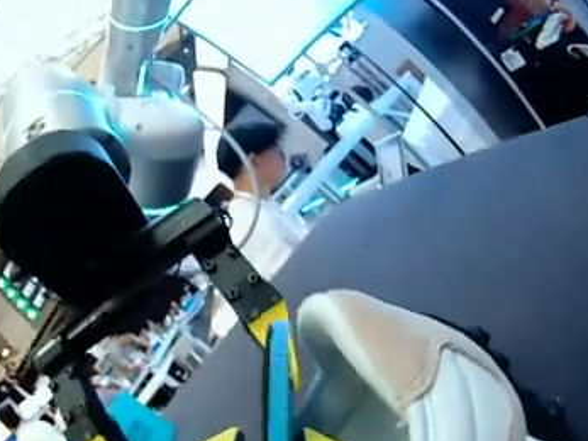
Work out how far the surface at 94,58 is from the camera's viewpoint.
179.9 inches
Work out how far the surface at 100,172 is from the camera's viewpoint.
5.6 inches
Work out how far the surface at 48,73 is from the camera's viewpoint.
9.8 inches
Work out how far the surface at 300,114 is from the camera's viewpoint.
104.3 inches
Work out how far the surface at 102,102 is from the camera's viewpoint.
11.5 inches
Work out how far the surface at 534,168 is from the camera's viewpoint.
11.0 inches
